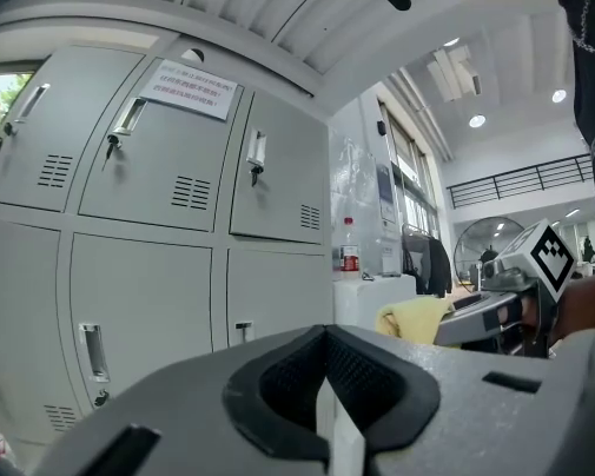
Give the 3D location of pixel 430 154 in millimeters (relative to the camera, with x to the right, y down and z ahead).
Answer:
(3998, -2596, 4270)

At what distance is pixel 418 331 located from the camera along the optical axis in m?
0.133

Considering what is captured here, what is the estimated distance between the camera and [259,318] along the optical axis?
371mm

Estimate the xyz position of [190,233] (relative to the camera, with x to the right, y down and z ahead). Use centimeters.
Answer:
(-20.5, -0.8, 32.1)

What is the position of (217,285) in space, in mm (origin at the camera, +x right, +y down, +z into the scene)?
(-158, 93, 335)

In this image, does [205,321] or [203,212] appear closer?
[205,321]

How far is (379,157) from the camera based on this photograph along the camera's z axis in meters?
1.796

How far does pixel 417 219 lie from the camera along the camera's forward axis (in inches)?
119.78

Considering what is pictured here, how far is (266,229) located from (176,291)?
222 millimetres

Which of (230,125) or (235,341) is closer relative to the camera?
(235,341)

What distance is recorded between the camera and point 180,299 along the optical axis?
29.4 cm

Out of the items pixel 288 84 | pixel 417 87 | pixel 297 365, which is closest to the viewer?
pixel 297 365

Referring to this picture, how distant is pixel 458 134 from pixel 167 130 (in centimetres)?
710.5

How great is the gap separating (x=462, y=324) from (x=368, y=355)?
133 millimetres

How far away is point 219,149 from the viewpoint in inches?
14.59

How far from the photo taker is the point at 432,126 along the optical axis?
3564 millimetres

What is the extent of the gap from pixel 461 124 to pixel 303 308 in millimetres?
6661

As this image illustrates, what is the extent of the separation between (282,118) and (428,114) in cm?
512.1

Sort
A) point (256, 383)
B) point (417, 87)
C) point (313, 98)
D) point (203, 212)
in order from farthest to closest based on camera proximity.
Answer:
point (417, 87), point (313, 98), point (203, 212), point (256, 383)

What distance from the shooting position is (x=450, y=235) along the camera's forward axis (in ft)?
12.826

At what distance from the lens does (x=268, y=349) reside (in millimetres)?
77

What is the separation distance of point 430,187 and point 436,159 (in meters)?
1.227

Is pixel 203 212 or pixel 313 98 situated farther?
pixel 313 98
